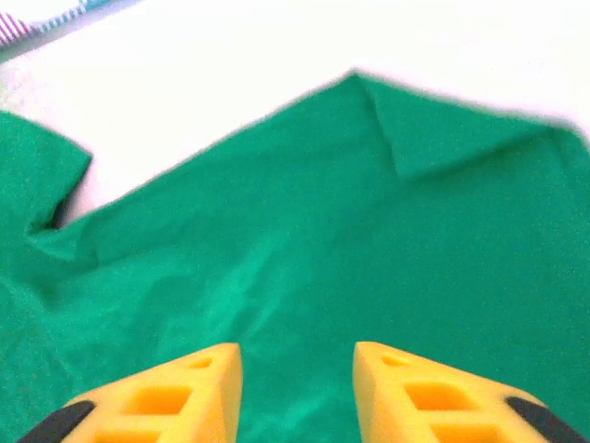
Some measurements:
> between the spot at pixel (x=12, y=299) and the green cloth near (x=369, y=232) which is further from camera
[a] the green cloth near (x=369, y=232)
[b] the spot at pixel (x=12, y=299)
b
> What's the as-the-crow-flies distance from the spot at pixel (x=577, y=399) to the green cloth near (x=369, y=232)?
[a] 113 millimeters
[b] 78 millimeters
a
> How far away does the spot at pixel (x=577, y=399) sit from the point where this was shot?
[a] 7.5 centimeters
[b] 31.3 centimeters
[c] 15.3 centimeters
c
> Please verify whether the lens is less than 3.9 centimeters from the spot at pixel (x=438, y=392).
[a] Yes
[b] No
b
